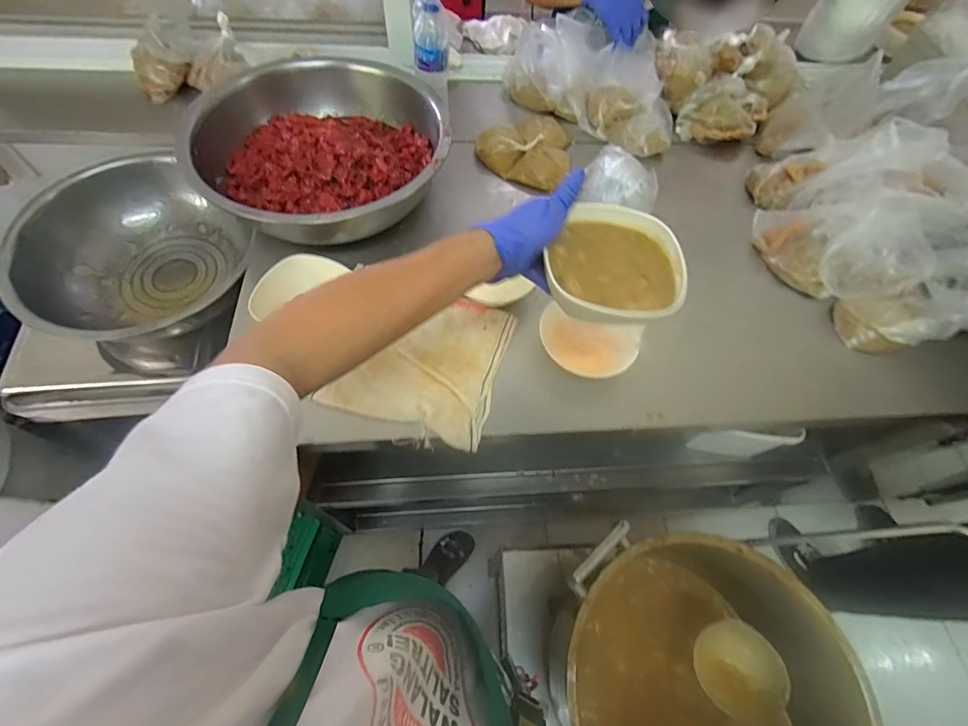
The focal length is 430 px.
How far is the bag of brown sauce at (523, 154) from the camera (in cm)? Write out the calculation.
Opposite edges: (475, 155), (569, 155)
Physical size ≈ 18.8 cm
Size in pixels = 569 − 475 = 94 px
Depth = focal length × physical size ÷ size in pixels = 430 × 18.8 ÷ 94 = 86.0 cm
